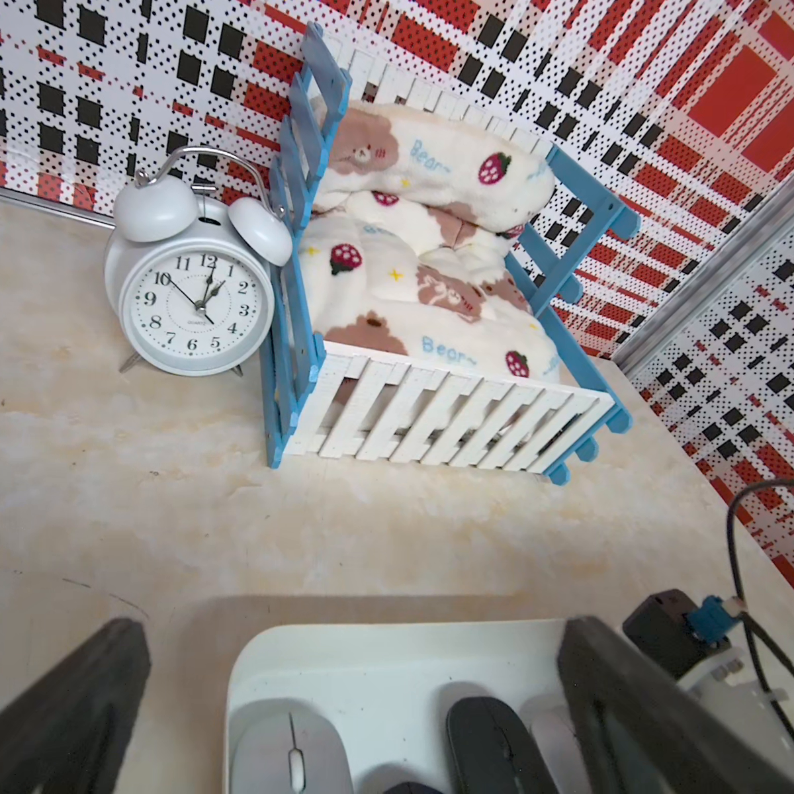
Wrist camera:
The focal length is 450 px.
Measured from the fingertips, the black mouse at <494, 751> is 0.215 meters away.
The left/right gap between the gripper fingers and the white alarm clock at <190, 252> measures 0.101 meters left.
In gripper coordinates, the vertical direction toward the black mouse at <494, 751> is down.
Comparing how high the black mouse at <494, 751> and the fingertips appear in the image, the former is lower.
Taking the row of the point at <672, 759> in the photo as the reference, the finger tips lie above it.
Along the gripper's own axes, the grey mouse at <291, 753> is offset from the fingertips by 0.026 meters left, 0.149 meters down and 0.053 meters forward.
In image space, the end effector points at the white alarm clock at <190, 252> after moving up.
